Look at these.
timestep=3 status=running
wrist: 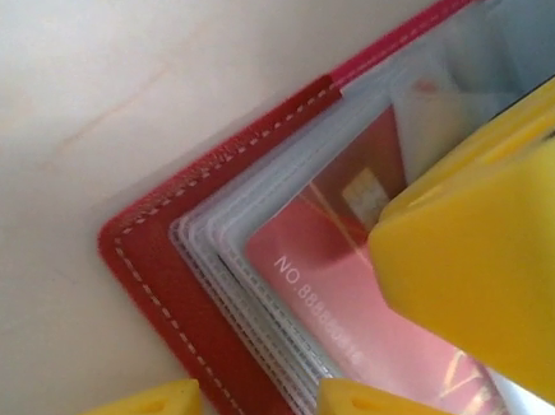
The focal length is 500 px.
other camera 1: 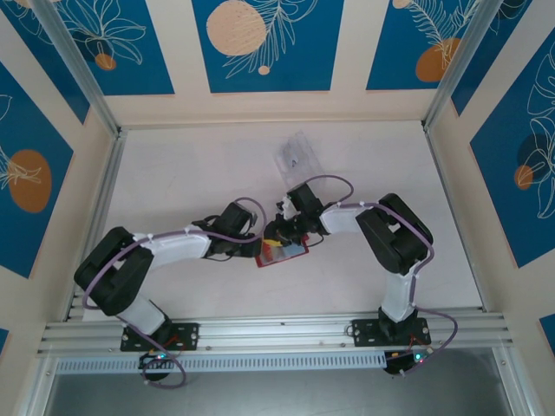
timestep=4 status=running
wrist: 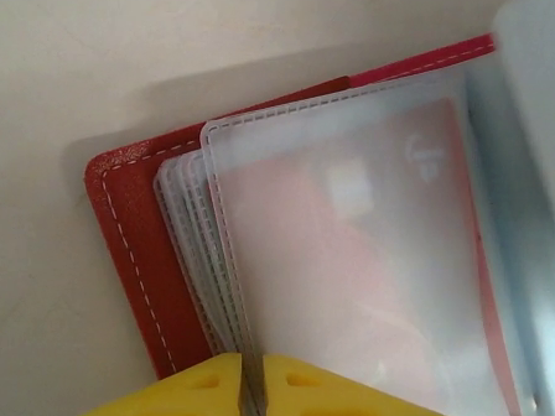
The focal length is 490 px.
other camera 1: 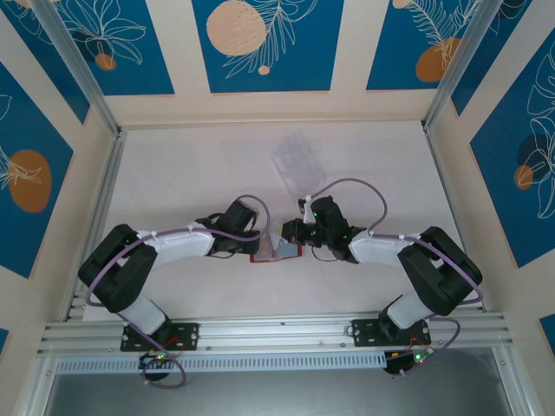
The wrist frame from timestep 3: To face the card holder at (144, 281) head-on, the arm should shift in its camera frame up.
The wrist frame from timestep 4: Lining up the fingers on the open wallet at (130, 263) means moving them 1 inch to the left and 1 inch up.
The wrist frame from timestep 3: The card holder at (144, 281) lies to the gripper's left.
